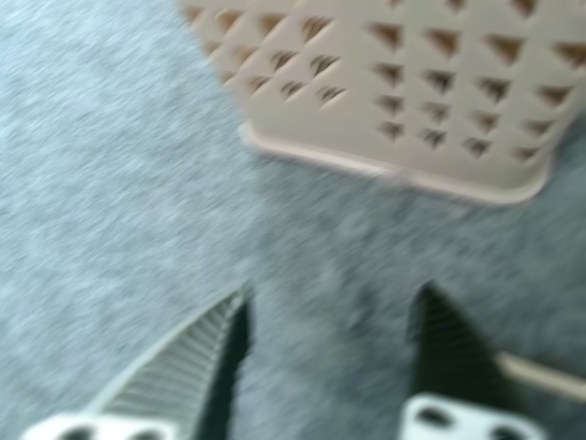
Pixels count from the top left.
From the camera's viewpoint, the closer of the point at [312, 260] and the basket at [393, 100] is the basket at [393, 100].
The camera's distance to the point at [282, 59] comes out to 14.8 cm.
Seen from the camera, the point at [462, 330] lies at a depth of 10.1 cm.
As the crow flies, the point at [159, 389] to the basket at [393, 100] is 11.5 cm.
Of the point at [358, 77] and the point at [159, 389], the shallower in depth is the point at [159, 389].
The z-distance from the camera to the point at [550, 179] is 17.2 cm.
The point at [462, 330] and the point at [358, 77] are 8.6 cm apart.
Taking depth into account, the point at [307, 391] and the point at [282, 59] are 12.5 cm apart.
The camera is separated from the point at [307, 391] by 16.2 cm.
